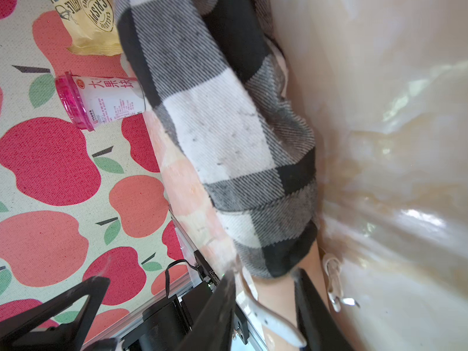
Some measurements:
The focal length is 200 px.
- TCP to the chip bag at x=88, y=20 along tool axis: 272 mm
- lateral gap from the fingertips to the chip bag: 245 mm to the left
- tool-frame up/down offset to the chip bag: 144 mm up
